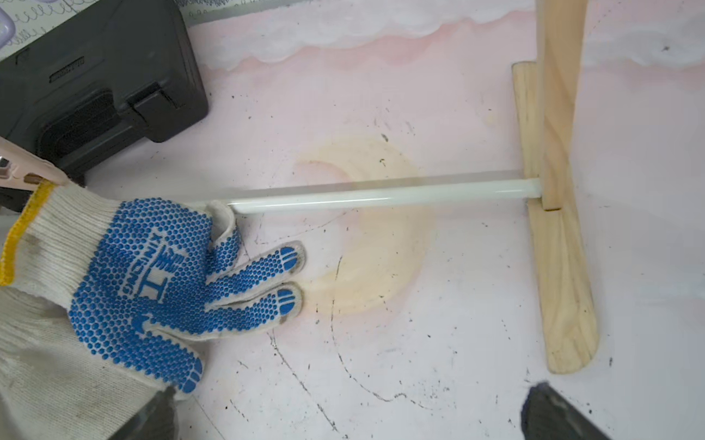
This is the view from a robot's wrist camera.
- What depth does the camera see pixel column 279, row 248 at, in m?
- About 0.304 m
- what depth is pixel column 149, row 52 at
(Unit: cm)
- About 34.8 cm
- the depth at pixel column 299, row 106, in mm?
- About 363 mm
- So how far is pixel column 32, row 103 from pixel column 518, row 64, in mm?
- About 478 mm
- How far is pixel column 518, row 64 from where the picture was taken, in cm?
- About 30.6 cm
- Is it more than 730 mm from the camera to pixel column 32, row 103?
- No
